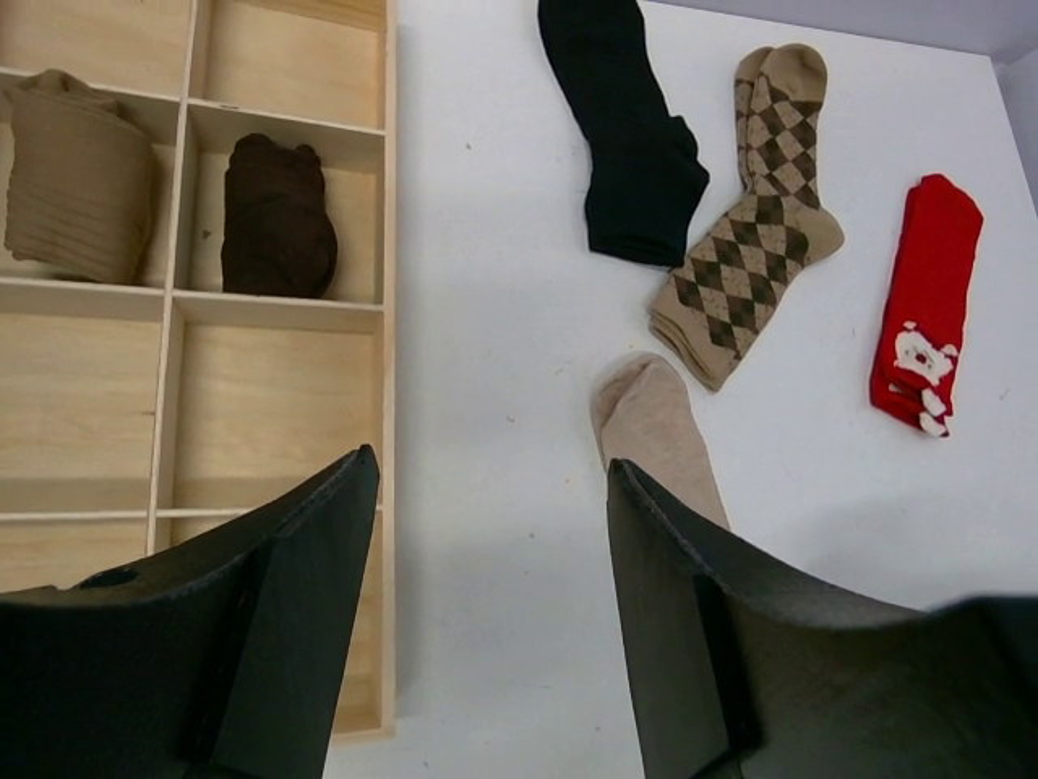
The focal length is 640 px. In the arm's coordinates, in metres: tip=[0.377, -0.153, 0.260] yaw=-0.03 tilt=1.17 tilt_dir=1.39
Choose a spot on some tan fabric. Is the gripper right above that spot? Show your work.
Tan fabric: pixel (81, 174)
Where the gripper would land: (364, 522)
Gap right in the picture: about -0.156 m
Gap up in the picture: about 0.156 m
Picture right, in the arm's axes = (cos(yaw), sin(yaw)) = (cos(-0.03), sin(-0.03)) = (1.000, -0.030)
Picture up, in the arm's axes = (-sin(yaw), cos(yaw)) = (0.030, 1.000)
Move = gap right * picture right + gap up * picture up = -0.156 * (1.000, -0.030) + 0.156 * (0.030, 1.000) = (-0.151, 0.161) m
New position = tip + move = (0.377, -0.153) + (-0.151, 0.161) = (0.226, 0.008) m
Length of the move = sqrt((-0.151)^2 + 0.161^2) = 0.221 m
Lined up (within 0.02 m)? 0.221 >= 0.02, so no
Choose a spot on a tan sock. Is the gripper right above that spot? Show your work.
Tan sock: pixel (643, 421)
Where the gripper would land: (364, 522)
Gap right in the picture: about 0.183 m
Gap up in the picture: about 0.076 m
Picture right, in the arm's axes = (cos(yaw), sin(yaw)) = (cos(-0.03), sin(-0.03)) = (1.000, -0.030)
Picture up, in the arm's axes = (-sin(yaw), cos(yaw)) = (0.030, 1.000)
Move = gap right * picture right + gap up * picture up = 0.183 * (1.000, -0.030) + 0.076 * (0.030, 1.000) = (0.185, 0.071) m
New position = tip + move = (0.377, -0.153) + (0.185, 0.071) = (0.562, -0.082) m
Length of the move = sqrt(0.185^2 + 0.071^2) = 0.198 m
Lined up (within 0.02 m)? 0.198 >= 0.02, so no
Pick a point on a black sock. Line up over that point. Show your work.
Black sock: pixel (651, 179)
Where the gripper would land: (364, 522)
Gap right in the picture: about 0.184 m
Gap up in the picture: about 0.255 m
Picture right, in the arm's axes = (cos(yaw), sin(yaw)) = (cos(-0.03), sin(-0.03)) = (1.000, -0.030)
Picture up, in the arm's axes = (-sin(yaw), cos(yaw)) = (0.030, 1.000)
Move = gap right * picture right + gap up * picture up = 0.184 * (1.000, -0.030) + 0.255 * (0.030, 1.000) = (0.192, 0.249) m
New position = tip + move = (0.377, -0.153) + (0.192, 0.249) = (0.569, 0.096) m
Length of the move = sqrt(0.192^2 + 0.249^2) = 0.314 m
Lined up already (within 0.02 m)? 0.314 >= 0.02, so no
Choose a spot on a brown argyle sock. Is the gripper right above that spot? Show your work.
Brown argyle sock: pixel (716, 304)
Where the gripper would land: (364, 522)
Gap right in the picture: about 0.243 m
Gap up in the picture: about 0.168 m
Picture right, in the arm's axes = (cos(yaw), sin(yaw)) = (cos(-0.03), sin(-0.03)) = (1.000, -0.030)
Picture up, in the arm's axes = (-sin(yaw), cos(yaw)) = (0.030, 1.000)
Move = gap right * picture right + gap up * picture up = 0.243 * (1.000, -0.030) + 0.168 * (0.030, 1.000) = (0.248, 0.161) m
New position = tip + move = (0.377, -0.153) + (0.248, 0.161) = (0.625, 0.008) m
Length of the move = sqrt(0.248^2 + 0.161^2) = 0.296 m
Lined up (within 0.02 m)? 0.296 >= 0.02, so no
